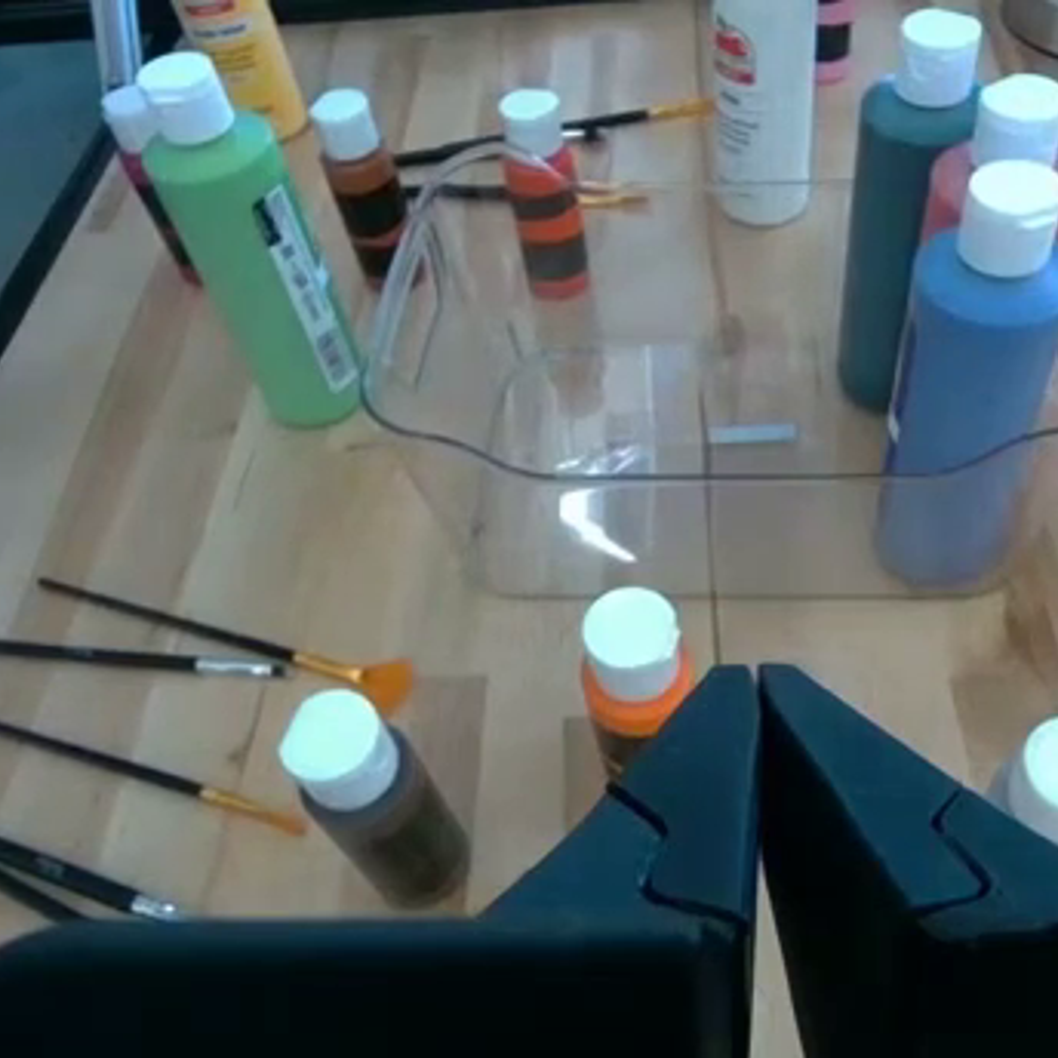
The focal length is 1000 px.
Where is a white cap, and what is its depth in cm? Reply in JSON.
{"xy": [336, 748], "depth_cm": 26.2}
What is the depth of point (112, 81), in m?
0.65
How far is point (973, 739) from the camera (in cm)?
35.9
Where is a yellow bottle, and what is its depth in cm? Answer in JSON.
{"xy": [262, 90], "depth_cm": 60.1}
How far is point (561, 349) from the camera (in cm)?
49.7
